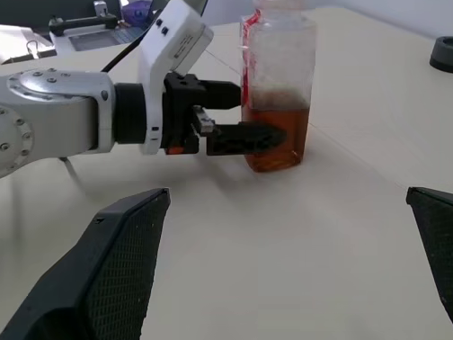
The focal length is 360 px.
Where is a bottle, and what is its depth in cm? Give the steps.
Position in the image: (276, 85)
Endpoints: (243, 75), (313, 76)
Apparent span = √((313 − 243)² + (76 − 75)²) = 70 px
Real span ≈ 5.8 cm
Depth = focal length × real span ÷ apparent span = 360 × 5.8 ÷ 70 = 29.8 cm
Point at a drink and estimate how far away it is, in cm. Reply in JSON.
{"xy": [293, 134], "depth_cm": 31.1}
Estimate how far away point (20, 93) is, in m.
0.224
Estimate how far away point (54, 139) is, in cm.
23.9
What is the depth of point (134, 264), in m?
0.076
